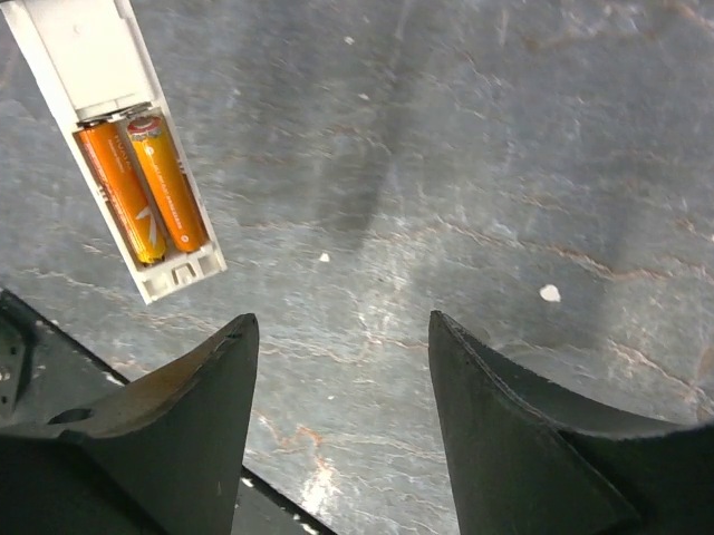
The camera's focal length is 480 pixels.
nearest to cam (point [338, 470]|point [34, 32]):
point [34, 32]
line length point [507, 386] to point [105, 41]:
12.7 cm
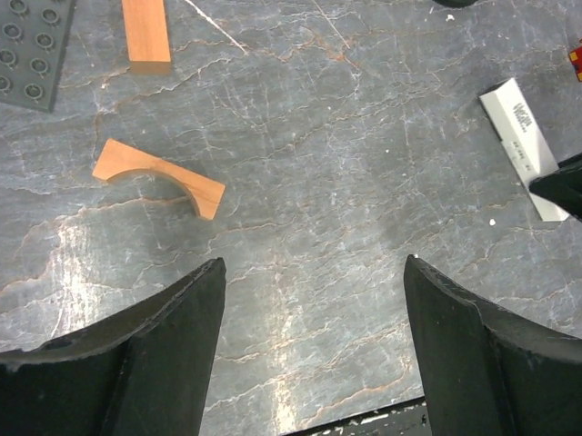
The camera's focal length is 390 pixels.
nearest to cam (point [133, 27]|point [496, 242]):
point [133, 27]
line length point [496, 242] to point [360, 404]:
20.2 cm
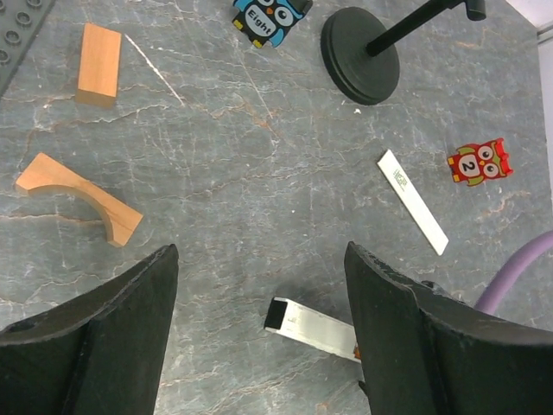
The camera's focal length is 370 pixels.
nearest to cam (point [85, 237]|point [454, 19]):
point [85, 237]
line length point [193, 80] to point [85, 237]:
15.8 cm
